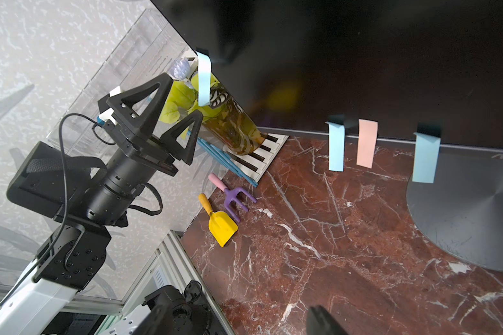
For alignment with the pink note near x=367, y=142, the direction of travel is right.
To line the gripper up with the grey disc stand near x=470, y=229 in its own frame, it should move 0.33 metres right and 0.10 metres down.
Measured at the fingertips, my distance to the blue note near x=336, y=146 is 0.26 metres.
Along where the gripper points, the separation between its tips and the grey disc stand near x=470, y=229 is 0.19 metres.
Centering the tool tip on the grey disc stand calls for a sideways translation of 0.33 metres right.
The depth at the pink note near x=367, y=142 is 0.27 metres.
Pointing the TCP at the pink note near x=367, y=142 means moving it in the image up.
